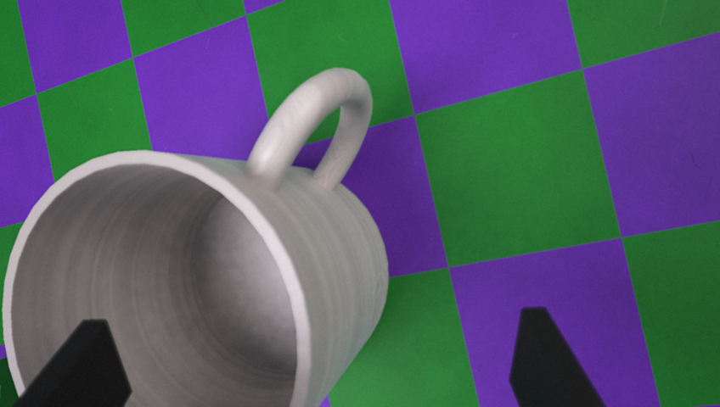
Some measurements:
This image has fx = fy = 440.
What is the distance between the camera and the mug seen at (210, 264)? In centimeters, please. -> 18.6 cm from the camera.
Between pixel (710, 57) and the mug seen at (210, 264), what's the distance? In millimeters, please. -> roughly 196 mm
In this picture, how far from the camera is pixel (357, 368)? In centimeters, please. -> It's roughly 17.5 cm from the lens.
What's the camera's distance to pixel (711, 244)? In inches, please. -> I'd say 5.6 in.
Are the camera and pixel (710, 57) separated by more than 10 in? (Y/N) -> N
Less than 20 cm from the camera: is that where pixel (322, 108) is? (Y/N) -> Y
